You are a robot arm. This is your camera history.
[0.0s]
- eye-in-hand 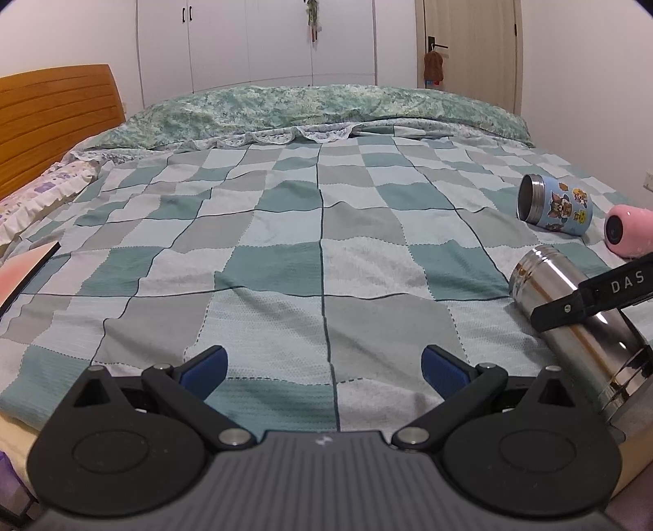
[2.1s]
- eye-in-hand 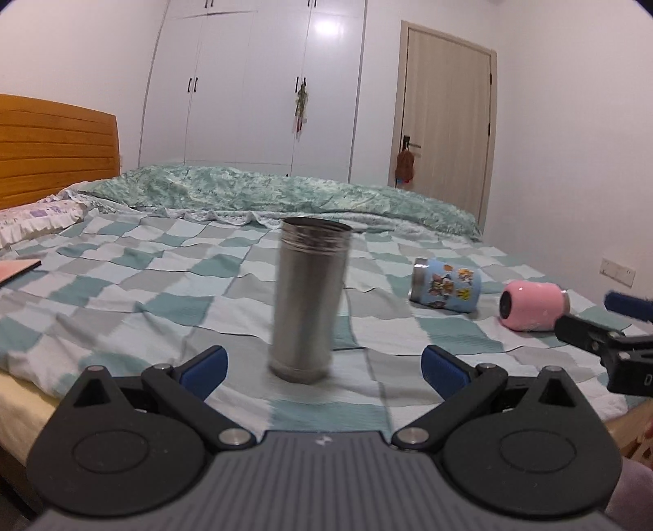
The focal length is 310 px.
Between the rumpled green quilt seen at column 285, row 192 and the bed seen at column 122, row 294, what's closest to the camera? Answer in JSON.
{"value": "bed"}
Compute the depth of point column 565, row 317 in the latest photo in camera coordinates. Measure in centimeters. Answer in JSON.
{"value_cm": 14.3}
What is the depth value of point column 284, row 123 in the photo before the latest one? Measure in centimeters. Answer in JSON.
{"value_cm": 90.3}
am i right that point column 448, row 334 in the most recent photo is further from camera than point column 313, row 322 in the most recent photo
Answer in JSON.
{"value": true}
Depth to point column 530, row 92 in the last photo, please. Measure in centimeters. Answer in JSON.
{"value_cm": 164.5}
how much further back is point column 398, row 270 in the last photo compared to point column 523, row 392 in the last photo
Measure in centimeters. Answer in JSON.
{"value_cm": 59.9}
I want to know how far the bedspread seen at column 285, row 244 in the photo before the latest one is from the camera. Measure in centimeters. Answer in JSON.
{"value_cm": 34.5}
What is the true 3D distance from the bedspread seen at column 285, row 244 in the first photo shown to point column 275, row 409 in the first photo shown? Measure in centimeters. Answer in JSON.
{"value_cm": 21.2}
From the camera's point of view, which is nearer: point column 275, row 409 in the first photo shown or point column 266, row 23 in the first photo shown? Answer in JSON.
{"value": "point column 275, row 409 in the first photo shown"}
